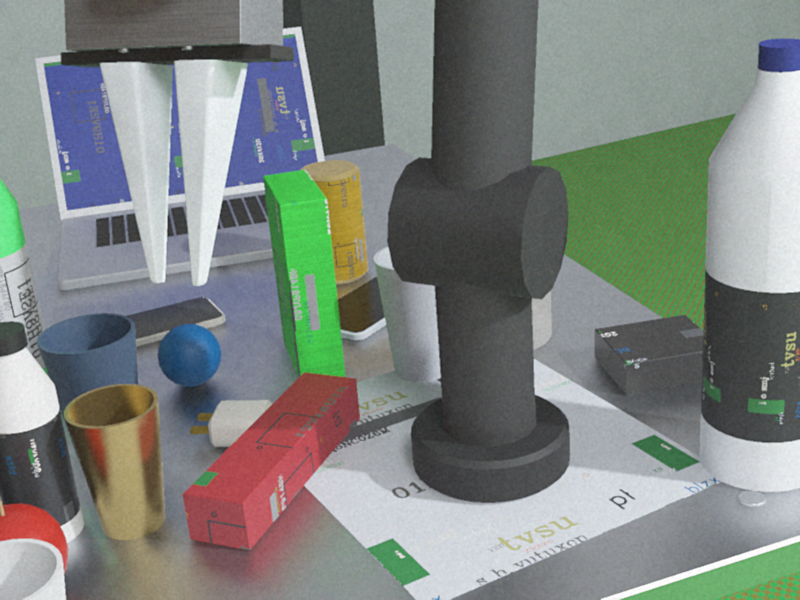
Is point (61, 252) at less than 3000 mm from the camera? yes
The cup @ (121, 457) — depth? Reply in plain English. It's roughly 800 mm from the lens.
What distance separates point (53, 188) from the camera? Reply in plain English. Its depth is about 3367 mm.
